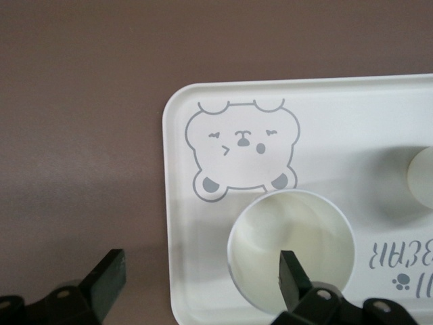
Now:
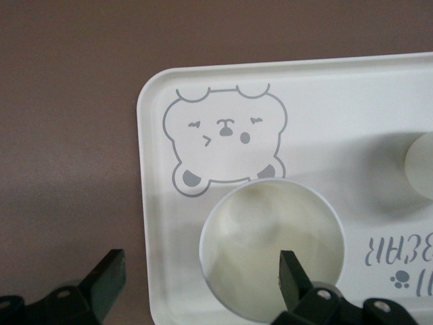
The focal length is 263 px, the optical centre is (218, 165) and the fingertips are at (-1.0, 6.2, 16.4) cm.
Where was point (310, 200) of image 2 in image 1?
[322, 208]
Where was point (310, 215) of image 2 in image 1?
[321, 221]
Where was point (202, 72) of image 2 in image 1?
[223, 88]
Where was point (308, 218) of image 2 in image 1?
[320, 224]
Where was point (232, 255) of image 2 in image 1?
[249, 256]
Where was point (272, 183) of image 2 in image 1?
[286, 191]
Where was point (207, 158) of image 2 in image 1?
[225, 166]
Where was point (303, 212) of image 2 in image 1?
[315, 219]
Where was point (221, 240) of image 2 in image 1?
[238, 243]
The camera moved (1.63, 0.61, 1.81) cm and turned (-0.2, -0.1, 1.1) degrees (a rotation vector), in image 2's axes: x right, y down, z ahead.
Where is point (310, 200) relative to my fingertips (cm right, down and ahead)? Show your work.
Same point in image 1: (322, 208)
Lens distortion: small
Without the rotation = (322, 208) rotated by (0.2, 0.1, -1.1) degrees = (323, 205)
Shift in x = 323 − 310 = 13 px
Pixels from centre = 323 − 218 = 105 px
Depth = (focal length × move right − pixels from centre × move ahead) ÷ shift = (263 × 1.63 − 105 × 1.81) ÷ 13 = (428.69 − 190.05) ÷ 13 = 238.64 ÷ 13 = 18.4 cm
Right of the camera = (x − centre x) × depth ÷ focal length = (310 − 218) × 18.4 ÷ 263 = 6.4 cm
Down from the camera = (y − centre y) × depth ÷ focal length = (200 − 165) × 18.4 ÷ 263 = 2.4 cm
From the fingertips = (right, down, depth) − fingertips = (6.4, 2.4, 18.4) − (-1.0, 6.2, 16.4) = (7.4, -3.8, 2.0) cm
Between the fingers? no
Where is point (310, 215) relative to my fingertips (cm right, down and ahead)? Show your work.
Same point in image 1: (321, 221)
Lens distortion: small
Without the rotation = (321, 221) rotated by (0.2, 0.1, -1.1) degrees = (323, 218)
Shift in x = 323 − 310 = 13 px
Pixels from centre = 323 − 218 = 105 px
Depth = (focal length × move right − pixels from centre × move ahead) ÷ shift = (263 × 1.63 − 105 × 1.81) ÷ 13 = (428.69 − 190.05) ÷ 13 = 238.64 ÷ 13 = 18.4 cm
Right of the camera = (x − centre x) × depth ÷ focal length = (310 − 218) × 18.4 ÷ 263 = 6.4 cm
Down from the camera = (y − centre y) × depth ÷ focal length = (215 − 165) × 18.4 ÷ 263 = 3.5 cm
From the fingertips = (right, down, depth) − fingertips = (6.4, 3.5, 18.4) − (-1.0, 6.2, 16.4) = (7.4, -2.7, 2.0) cm
Between the fingers? no
